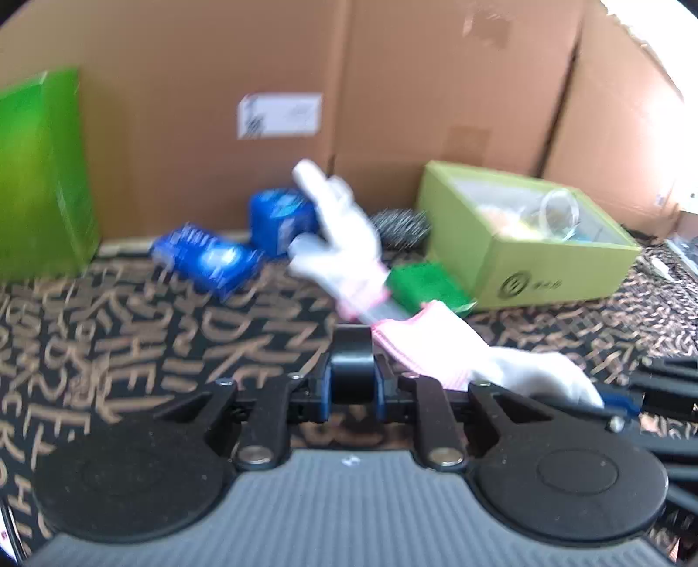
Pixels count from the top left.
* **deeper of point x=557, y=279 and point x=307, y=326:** Point x=557, y=279.
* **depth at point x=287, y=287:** 0.296m.
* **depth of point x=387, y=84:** 0.299m.
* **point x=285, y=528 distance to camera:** 0.042m.
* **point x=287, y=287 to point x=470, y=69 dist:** 0.326m.
